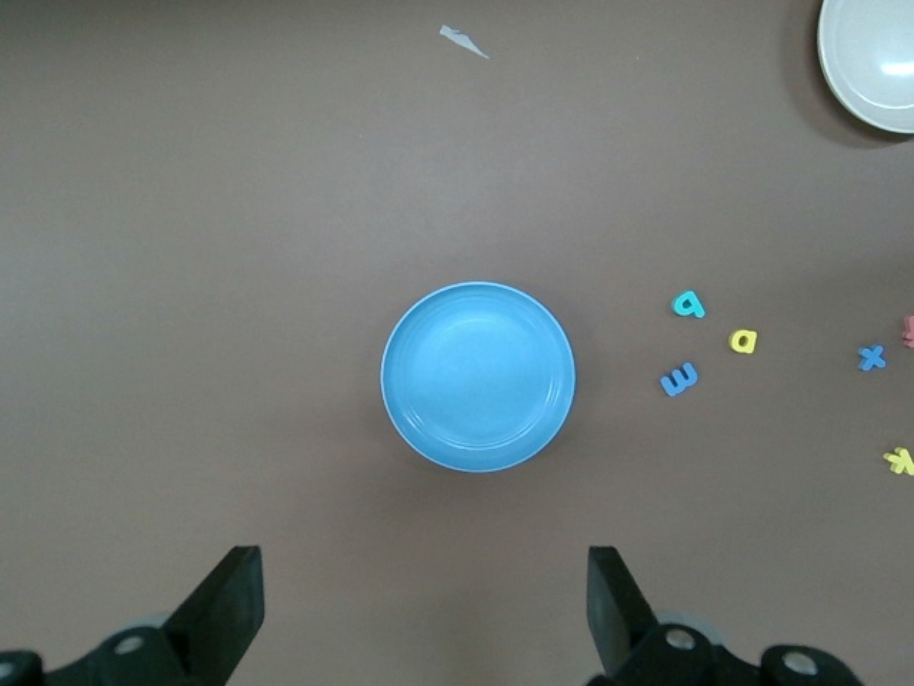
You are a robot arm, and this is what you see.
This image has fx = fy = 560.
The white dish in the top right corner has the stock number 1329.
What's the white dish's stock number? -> The white dish's stock number is 1329.
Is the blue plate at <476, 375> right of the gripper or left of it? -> Right.
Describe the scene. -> A blue plate sits near the middle of a plain grey-brown surface, with small colourful letter-shaped pieces scattered to its right. Part of a white dish shows in the top right corner and a small pale scrap lies near the top. Two dark gripper fingers reach in from the bottom.
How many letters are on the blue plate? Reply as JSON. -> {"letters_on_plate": 0, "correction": "The blue plate is empty; the letters lie on the surface to its right."}
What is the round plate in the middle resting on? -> The plate is resting on a plain grey-brown surface.
